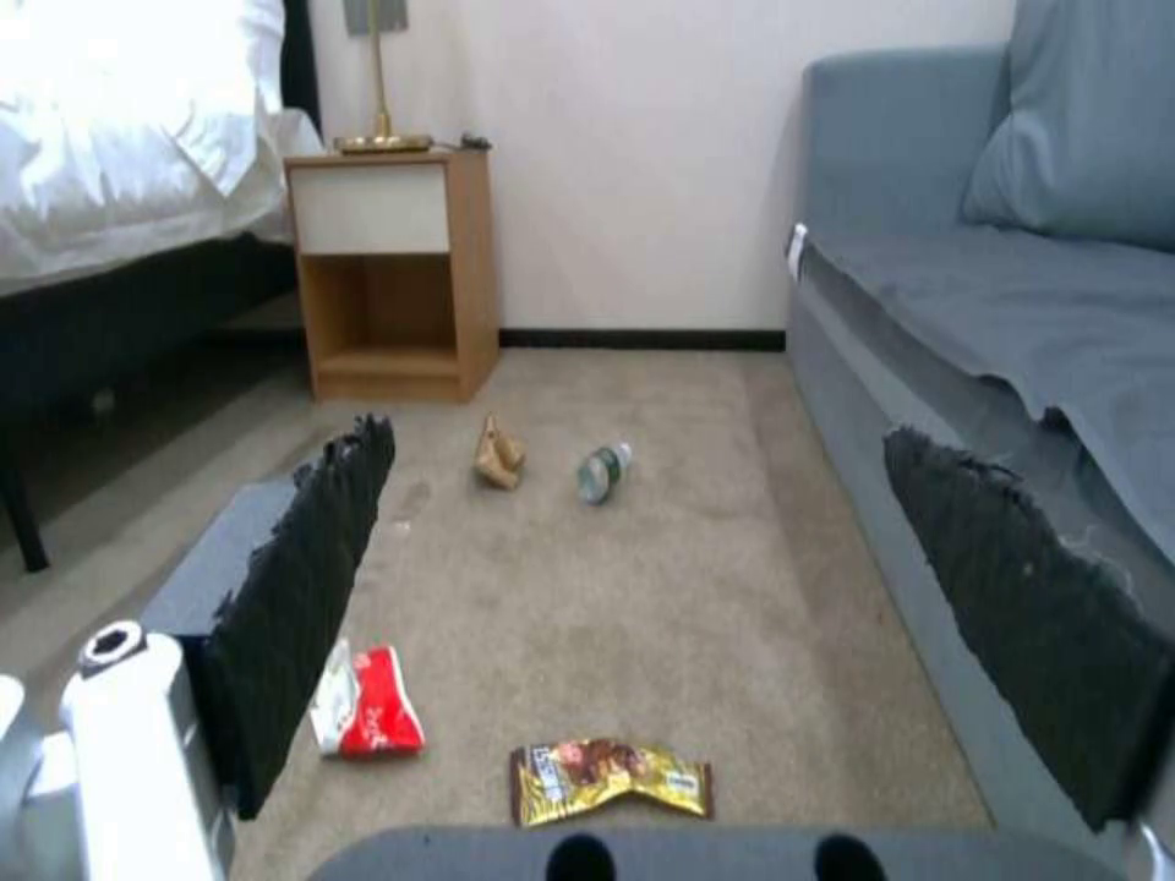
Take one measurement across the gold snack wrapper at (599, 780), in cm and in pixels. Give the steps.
Physical size ≈ 20.6 cm
Endpoints: (510, 785), (712, 776)
Size in pixels = sqrt((712 - 510)^2 + (785 - 776)^2) = 202 px
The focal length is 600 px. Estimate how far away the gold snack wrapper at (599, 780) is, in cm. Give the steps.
Distance = focal length * physical size / size in pixels = 600 * 20.6 / 202 = 61.2 cm
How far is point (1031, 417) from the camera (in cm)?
48.8
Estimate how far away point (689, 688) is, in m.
0.708
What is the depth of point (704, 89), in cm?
157.5
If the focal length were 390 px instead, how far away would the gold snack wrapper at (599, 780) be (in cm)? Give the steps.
Distance = focal length * physical size / size in pixels = 390 * 20.6 / 202 = 39.8 cm
